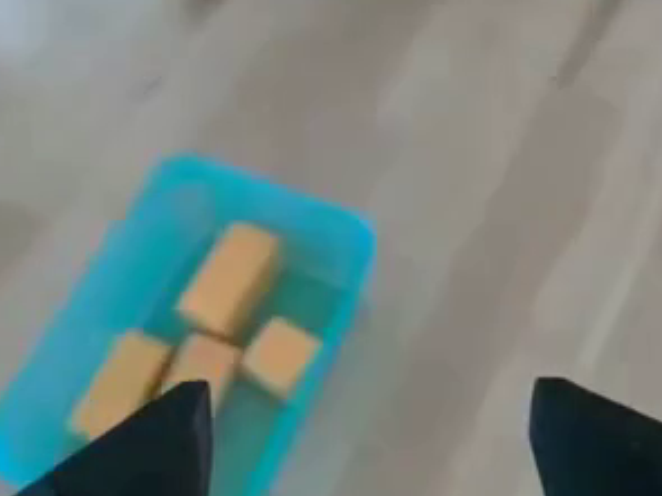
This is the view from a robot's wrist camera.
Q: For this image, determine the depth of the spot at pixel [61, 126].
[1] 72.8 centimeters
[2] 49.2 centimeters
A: 2
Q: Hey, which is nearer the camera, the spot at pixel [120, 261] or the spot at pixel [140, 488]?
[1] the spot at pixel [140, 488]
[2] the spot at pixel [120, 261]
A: 1
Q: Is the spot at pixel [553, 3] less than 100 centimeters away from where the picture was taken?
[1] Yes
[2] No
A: 1
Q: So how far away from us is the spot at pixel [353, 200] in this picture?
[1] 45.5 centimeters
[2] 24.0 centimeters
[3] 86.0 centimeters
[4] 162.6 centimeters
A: 1
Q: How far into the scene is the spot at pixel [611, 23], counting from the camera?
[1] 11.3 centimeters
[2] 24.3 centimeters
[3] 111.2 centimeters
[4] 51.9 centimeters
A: 4
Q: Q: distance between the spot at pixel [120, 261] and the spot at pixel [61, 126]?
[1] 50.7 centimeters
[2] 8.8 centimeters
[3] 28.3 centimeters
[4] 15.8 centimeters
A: 4
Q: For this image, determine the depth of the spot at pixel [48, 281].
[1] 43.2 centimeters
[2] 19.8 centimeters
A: 1
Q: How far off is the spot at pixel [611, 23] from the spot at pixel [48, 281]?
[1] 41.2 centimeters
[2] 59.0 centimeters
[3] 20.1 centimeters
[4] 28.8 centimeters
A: 1
